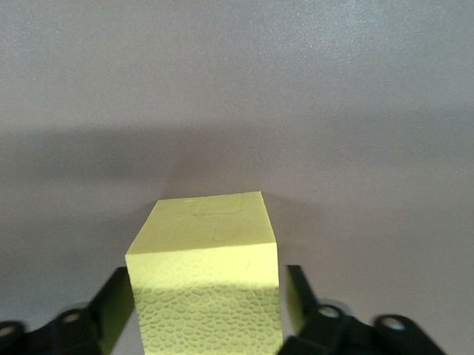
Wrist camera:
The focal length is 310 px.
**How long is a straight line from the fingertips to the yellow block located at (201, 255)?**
about 4.9 cm

